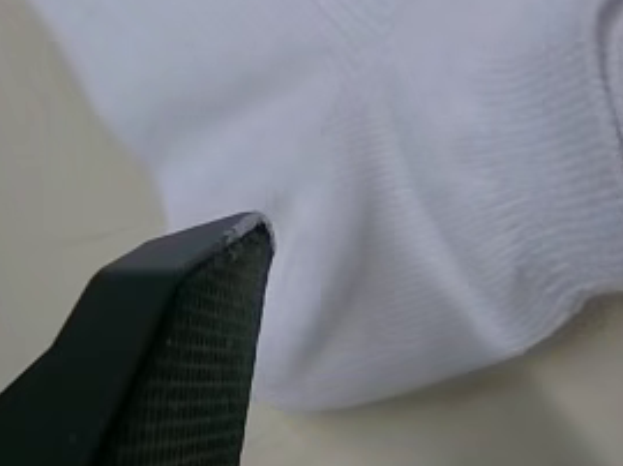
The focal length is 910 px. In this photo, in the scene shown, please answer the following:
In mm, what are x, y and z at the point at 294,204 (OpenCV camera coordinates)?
(-3, -5, 151)

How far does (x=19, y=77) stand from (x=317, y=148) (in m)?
0.069

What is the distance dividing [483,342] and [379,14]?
5.8 centimetres

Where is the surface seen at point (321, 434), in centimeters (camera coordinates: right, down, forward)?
(0.2, 3.0, 14.3)

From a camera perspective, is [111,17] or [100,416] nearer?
[100,416]

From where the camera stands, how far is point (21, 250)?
17.6 cm

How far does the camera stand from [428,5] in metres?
0.148

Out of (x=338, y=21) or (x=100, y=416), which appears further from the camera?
(x=338, y=21)

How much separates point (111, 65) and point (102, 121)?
11 mm

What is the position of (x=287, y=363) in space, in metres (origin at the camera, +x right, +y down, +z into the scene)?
(-0.003, 0.020, 0.146)

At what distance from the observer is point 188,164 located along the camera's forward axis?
0.164m

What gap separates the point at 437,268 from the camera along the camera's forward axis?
0.138m

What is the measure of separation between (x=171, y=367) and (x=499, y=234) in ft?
0.230

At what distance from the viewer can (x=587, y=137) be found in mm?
119

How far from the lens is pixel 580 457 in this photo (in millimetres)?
126

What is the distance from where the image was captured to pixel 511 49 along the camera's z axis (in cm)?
13.2

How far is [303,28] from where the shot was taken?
0.158 metres

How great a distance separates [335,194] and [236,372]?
0.058m

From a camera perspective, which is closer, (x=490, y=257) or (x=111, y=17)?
(x=490, y=257)

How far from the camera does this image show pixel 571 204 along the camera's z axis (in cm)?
12.2

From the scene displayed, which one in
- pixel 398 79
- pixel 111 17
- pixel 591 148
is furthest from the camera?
pixel 111 17

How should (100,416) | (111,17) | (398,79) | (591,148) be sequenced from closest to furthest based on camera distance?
1. (100,416)
2. (591,148)
3. (398,79)
4. (111,17)

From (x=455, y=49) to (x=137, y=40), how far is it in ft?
0.211
